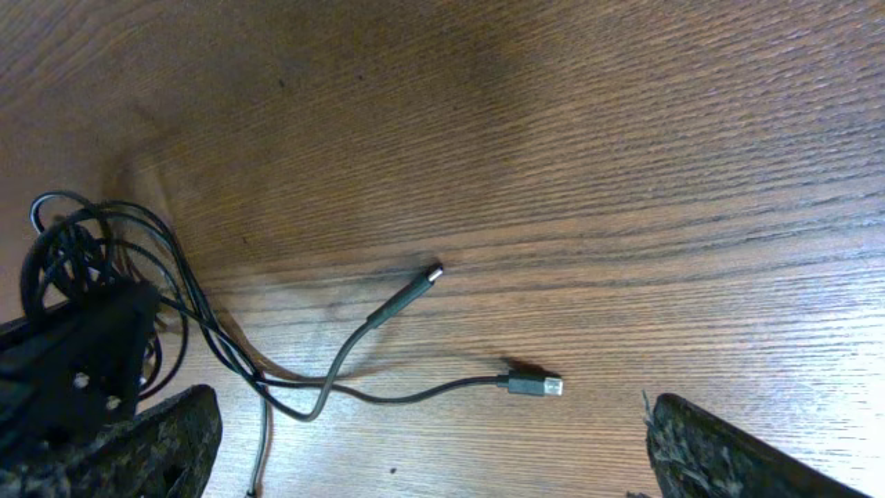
What's the fingertip-to-target distance if the target is the connector @ <533, 385>, in inches? Tell me briefly.
Answer:
About 4.4 inches straight-line.
